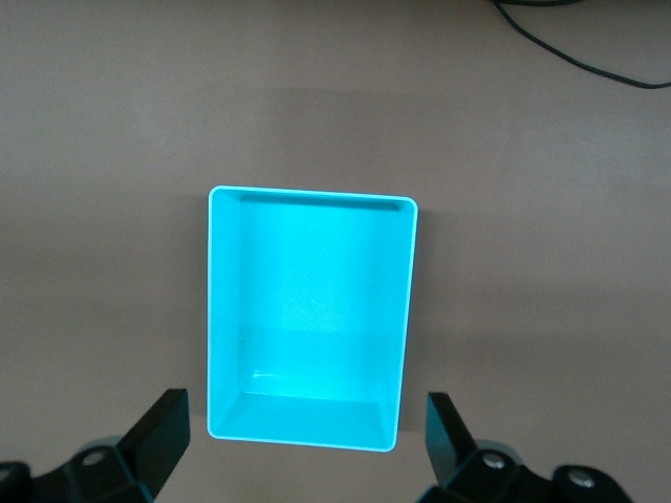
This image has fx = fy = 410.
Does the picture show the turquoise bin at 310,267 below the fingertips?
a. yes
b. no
b.
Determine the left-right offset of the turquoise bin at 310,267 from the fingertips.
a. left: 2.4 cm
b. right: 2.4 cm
a.
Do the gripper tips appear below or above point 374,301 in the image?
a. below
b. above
a.
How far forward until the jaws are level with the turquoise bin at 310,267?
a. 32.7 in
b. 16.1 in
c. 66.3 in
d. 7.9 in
b.
